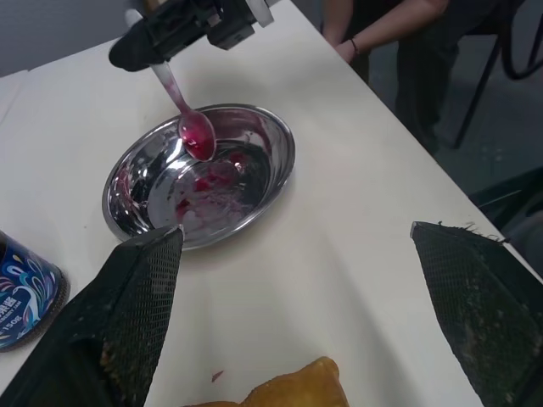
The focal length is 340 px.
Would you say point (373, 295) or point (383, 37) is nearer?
point (373, 295)

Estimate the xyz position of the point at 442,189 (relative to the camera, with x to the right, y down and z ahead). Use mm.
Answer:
(107, -10, 212)

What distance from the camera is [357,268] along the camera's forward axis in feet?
0.624

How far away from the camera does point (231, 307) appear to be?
192 mm

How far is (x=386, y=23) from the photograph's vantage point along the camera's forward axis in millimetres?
815

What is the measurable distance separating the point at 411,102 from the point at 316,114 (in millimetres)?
743

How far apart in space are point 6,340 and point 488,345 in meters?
0.239

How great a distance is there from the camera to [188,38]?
0.232 meters

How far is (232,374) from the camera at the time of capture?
6.62 inches

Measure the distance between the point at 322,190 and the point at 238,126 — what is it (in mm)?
91

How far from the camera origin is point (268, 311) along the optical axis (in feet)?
0.609

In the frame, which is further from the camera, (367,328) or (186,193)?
(186,193)

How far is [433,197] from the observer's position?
209 mm

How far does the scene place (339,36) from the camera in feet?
2.917

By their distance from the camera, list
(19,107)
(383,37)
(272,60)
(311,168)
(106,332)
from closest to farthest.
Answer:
(106,332) < (311,168) < (272,60) < (19,107) < (383,37)

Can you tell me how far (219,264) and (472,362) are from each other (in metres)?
0.159

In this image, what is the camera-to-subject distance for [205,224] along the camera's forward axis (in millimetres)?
233

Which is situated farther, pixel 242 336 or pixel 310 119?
pixel 310 119

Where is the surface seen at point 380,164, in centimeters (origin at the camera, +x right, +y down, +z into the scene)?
(7.5, -2.8, 23.5)

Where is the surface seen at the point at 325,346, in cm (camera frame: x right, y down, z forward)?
(2.6, 7.1, 16.7)

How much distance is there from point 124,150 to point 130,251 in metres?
0.270

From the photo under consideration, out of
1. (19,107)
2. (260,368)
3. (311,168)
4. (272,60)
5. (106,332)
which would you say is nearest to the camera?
(106,332)

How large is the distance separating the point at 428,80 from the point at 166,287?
0.959 metres
